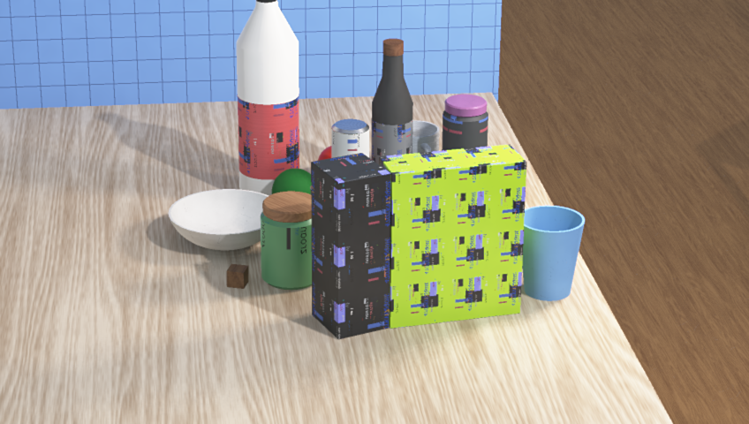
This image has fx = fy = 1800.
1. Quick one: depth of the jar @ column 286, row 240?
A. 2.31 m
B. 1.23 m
A
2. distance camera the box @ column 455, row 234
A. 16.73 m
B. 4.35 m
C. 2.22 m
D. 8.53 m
C
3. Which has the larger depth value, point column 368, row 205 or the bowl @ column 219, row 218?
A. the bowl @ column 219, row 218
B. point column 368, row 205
A
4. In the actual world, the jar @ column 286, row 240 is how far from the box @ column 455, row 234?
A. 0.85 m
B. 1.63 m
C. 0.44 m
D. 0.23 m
D
